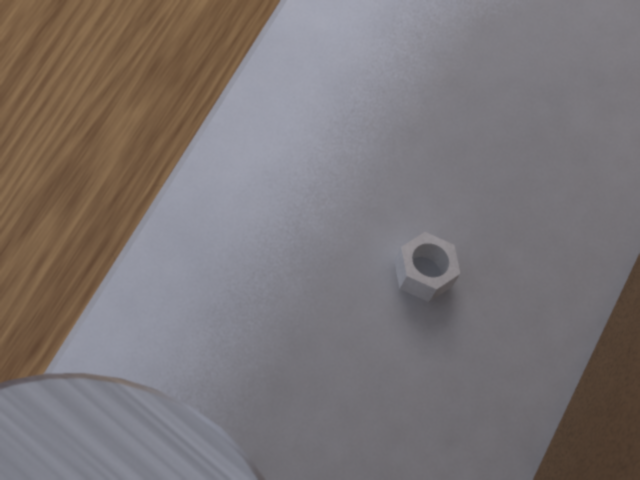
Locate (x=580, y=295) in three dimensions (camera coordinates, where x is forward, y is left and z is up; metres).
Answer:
(0.528, -0.076, -0.016)

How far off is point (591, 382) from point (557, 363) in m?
0.031

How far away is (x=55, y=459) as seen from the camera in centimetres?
32.2

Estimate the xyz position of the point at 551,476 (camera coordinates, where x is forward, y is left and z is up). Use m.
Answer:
(0.462, -0.059, -0.061)

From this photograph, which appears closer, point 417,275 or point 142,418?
point 142,418

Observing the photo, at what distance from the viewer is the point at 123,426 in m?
0.327

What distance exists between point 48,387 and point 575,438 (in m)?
0.174

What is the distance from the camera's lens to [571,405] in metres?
0.500

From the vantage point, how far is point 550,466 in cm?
47.4

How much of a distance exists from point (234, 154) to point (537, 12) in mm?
117

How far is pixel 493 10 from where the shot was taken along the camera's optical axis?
0.572 meters

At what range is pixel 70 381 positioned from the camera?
1.080 ft

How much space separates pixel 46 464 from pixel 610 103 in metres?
0.293

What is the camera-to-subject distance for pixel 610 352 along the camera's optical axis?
0.481 meters

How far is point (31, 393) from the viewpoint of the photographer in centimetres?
32.7

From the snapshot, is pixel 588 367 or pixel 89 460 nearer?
pixel 89 460
